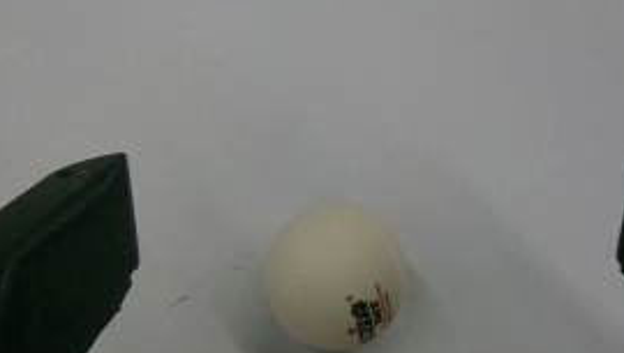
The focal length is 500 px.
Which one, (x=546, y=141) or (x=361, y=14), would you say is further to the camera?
(x=361, y=14)

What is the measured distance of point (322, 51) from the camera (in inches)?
8.23

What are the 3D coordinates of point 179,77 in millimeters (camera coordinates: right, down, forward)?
(-51, -39, 195)

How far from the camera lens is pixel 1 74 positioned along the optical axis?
0.188 metres

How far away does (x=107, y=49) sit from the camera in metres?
0.198

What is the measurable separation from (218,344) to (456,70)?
14.4 cm

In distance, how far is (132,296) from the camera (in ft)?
0.507

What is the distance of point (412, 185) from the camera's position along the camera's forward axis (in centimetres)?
18.2

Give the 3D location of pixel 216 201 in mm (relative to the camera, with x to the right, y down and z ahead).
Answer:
(-32, 8, 171)

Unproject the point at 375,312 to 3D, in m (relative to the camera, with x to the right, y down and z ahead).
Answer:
(0.016, 0.034, 0.127)

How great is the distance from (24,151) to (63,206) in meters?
0.120

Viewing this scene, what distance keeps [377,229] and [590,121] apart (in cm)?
12.8

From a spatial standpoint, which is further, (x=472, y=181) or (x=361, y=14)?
(x=361, y=14)

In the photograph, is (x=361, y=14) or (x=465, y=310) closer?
(x=465, y=310)

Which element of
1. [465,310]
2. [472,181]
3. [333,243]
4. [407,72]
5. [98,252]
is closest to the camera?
[98,252]

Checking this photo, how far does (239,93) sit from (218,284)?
0.244 feet

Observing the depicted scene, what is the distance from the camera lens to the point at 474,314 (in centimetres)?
16.2

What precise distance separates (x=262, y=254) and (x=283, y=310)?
0.105 feet

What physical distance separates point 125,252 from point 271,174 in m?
0.093

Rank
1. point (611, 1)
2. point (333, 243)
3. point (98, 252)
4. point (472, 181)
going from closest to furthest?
1. point (98, 252)
2. point (333, 243)
3. point (472, 181)
4. point (611, 1)

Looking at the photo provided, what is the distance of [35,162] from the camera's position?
0.172 m

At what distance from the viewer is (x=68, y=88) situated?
188 mm

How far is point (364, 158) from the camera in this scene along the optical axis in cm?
18.6
